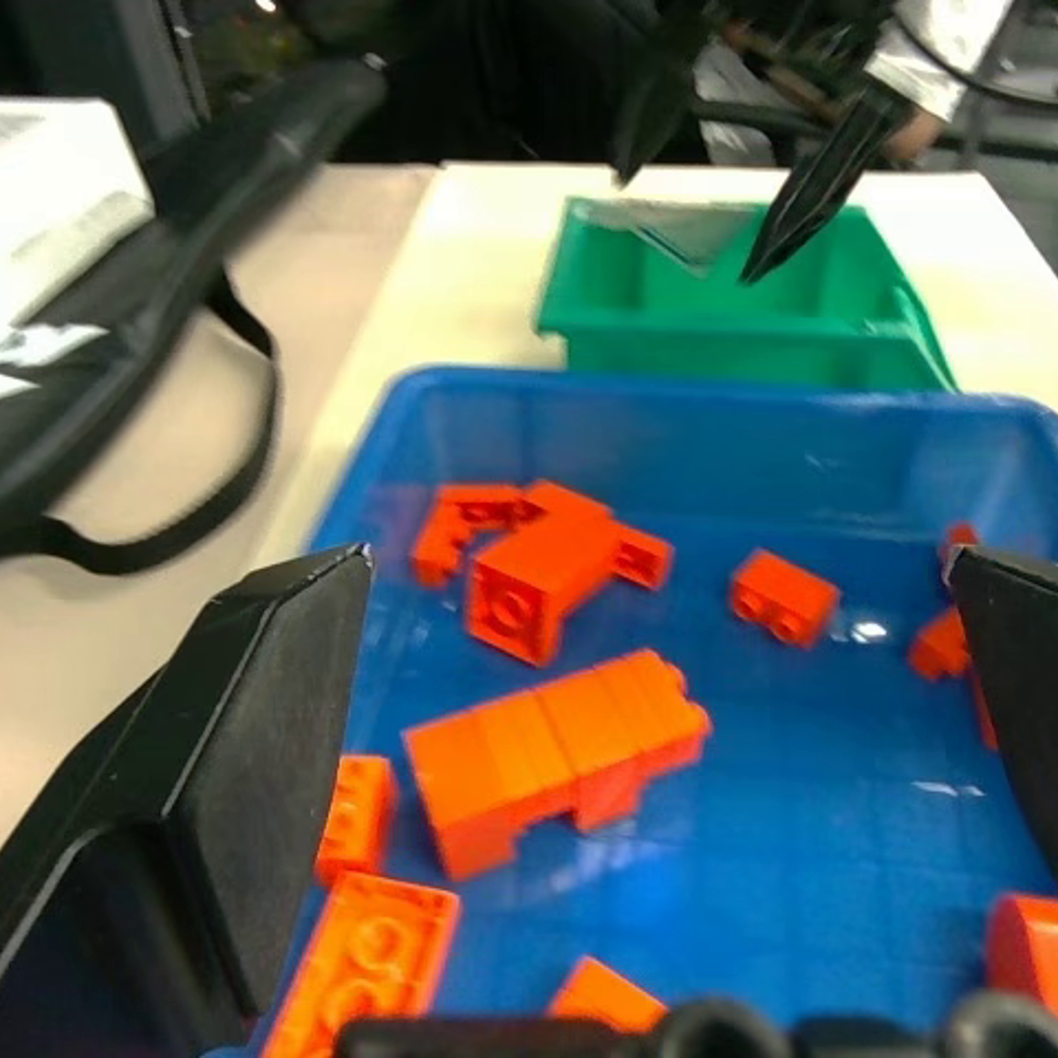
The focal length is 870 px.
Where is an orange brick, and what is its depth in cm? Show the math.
Pixel: (375, 957)
Edges: (304, 953), (428, 1005)
Size in pixels = sqrt((428 - 304)^2 + (1005 - 953)^2) = 134 px
Actual size: about 3.1 cm
Distance from the camera = focal length * actual size / size in pixels = 870 * 3.1 / 134 = 20.1 cm
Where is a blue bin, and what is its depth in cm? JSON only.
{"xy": [816, 871], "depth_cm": 22.5}
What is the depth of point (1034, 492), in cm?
28.5
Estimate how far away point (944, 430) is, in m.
0.302
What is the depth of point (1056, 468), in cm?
27.4
